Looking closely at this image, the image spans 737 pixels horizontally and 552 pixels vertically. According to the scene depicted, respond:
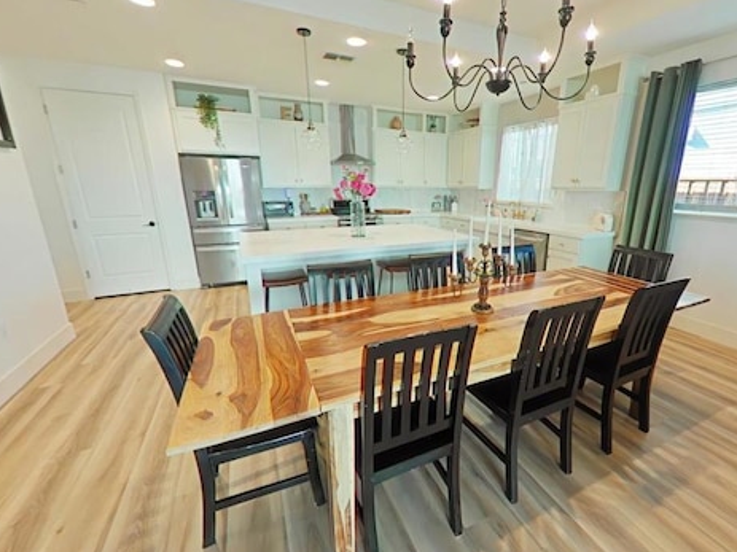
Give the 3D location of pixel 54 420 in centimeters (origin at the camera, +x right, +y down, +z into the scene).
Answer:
(-190, 89, 246)

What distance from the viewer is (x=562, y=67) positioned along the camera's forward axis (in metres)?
3.48

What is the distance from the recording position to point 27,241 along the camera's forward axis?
10.0 feet

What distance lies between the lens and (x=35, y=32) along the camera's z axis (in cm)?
335

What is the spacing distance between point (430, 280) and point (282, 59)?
9.46 feet

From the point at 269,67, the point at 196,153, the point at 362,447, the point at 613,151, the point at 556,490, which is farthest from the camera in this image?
the point at 196,153

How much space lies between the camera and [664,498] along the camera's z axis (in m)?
1.50

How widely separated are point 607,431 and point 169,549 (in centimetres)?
211

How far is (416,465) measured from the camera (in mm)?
1336

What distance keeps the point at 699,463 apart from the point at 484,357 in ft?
4.85

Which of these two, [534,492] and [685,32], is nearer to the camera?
[534,492]

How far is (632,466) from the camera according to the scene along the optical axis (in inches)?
66.3

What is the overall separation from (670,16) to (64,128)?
5.91 metres

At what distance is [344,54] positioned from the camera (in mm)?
3369

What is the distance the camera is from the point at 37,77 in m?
4.11

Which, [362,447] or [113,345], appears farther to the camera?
[113,345]

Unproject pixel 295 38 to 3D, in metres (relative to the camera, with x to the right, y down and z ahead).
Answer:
(-0.59, -2.06, 3.06)

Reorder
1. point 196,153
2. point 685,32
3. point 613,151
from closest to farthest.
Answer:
point 685,32 → point 613,151 → point 196,153

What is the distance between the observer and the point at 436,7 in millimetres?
2834

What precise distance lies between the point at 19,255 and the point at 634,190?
5353 mm

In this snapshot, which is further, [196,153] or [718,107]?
[196,153]

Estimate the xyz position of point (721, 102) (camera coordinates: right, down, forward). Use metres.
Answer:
(3.11, -1.52, 2.61)

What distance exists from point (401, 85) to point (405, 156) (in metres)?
1.53
